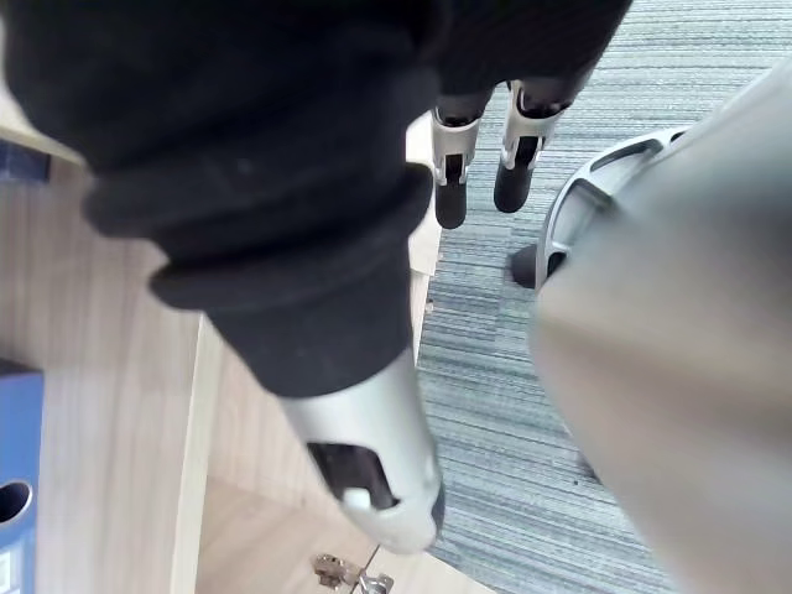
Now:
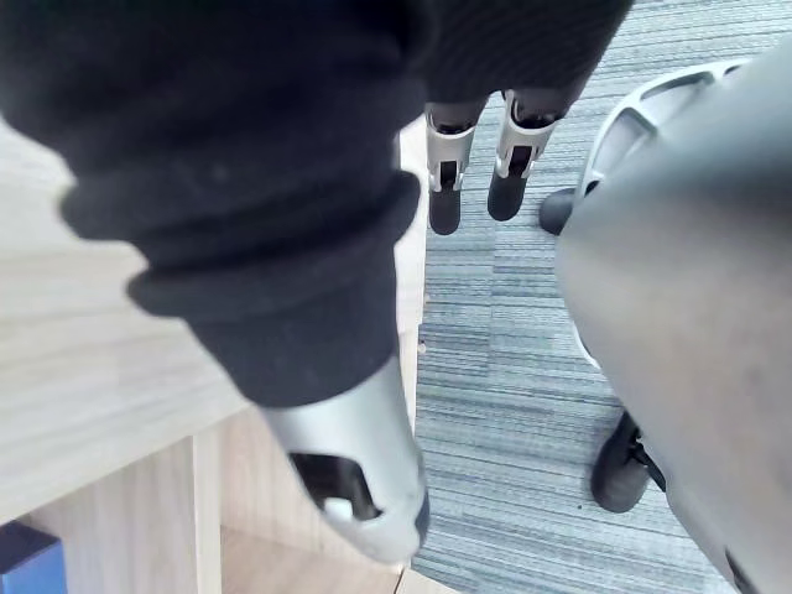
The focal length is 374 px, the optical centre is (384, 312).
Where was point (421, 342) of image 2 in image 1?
[429, 300]
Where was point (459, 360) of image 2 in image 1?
[466, 322]
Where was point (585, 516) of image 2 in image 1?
[580, 493]
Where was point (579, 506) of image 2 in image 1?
[575, 482]
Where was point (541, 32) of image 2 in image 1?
on the gripper
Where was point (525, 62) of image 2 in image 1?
on the gripper
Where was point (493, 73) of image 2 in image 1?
on the gripper
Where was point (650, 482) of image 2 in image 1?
hidden
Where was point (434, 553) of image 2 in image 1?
hidden
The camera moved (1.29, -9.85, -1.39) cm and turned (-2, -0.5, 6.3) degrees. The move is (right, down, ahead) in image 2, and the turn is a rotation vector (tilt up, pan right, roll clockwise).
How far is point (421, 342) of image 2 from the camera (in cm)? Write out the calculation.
In image 1: (429, 300)
Lens distortion: small
Corrected for the turn = (429, 300) rotated by (2, 0.5, -6.3) degrees = (430, 282)
Disparity in y = 282 - 342 = -60 px
Pixels from centre = 282 - 312 = -30 px
Depth = (focal length × move down - pixels from centre × move ahead) / disparity = (374 × (-9.85) - (-30) × (-1.39)) / (-60) = (-3683.9 - 41.7) / (-60) = -3725.6 / (-60) = 62.1 cm
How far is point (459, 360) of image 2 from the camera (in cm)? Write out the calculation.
In image 1: (466, 322)
Lens distortion: small
Corrected for the turn = (466, 322) rotated by (2, 0.5, -6.3) degrees = (469, 300)
Disparity in y = 300 - 360 = -60 px
Pixels from centre = 300 - 312 = -12 px
Depth = (focal length × move down - pixels from centre × move ahead) / disparity = (374 × (-9.85) - (-12) × (-1.39)) / (-60) = (-3683.9 - 16.68) / (-60) = -3700.58 / (-60) = 61.7 cm
